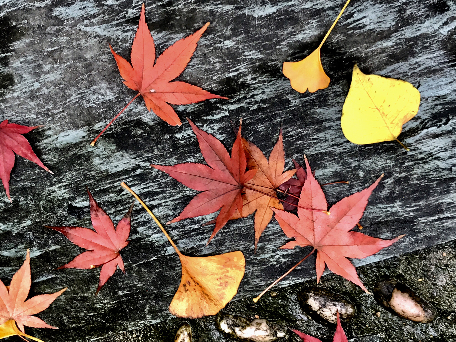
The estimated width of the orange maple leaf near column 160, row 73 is 6 cm.
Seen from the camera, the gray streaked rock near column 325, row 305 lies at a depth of 18 cm.
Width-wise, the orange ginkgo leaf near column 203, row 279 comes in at 5 cm.
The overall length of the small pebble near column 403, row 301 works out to 4 cm.
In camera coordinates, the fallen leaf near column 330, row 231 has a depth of 16 cm.
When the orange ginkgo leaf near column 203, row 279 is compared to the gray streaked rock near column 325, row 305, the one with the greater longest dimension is the orange ginkgo leaf.
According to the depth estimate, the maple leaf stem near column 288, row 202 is 16 cm from the camera.
